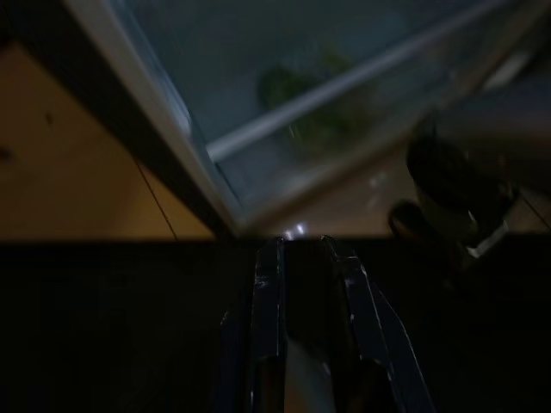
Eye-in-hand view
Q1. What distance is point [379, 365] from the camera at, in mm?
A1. about 63 mm

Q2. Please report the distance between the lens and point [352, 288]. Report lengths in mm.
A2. about 77 mm

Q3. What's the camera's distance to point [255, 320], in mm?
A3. about 70 mm

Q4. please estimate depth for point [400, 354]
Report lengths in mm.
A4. about 66 mm

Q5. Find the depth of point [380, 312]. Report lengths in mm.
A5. about 74 mm

